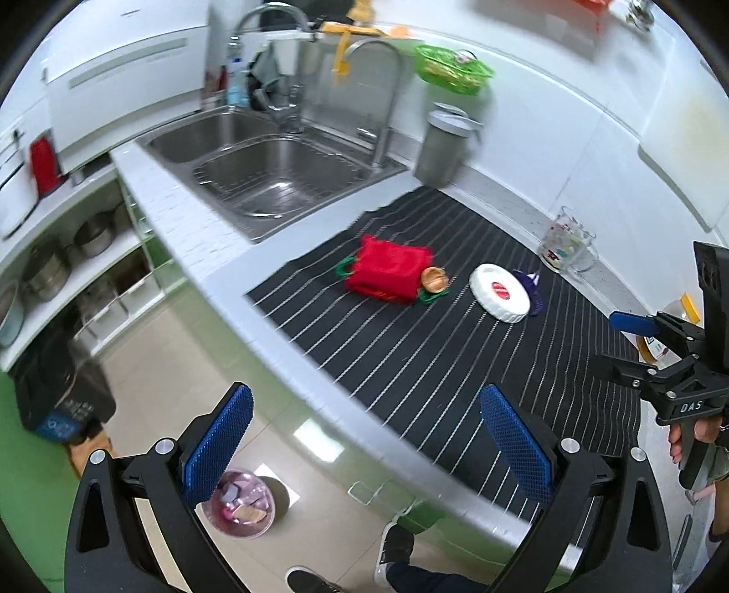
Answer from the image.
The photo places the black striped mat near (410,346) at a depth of 29.6 cm.
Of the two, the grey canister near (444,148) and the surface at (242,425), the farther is the grey canister near (444,148).
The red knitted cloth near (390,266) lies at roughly 33.3 cm from the camera.
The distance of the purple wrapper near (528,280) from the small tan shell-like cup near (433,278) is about 16.2 cm.
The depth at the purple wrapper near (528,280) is 37.1 cm.
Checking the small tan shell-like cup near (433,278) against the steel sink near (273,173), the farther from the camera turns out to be the steel sink.
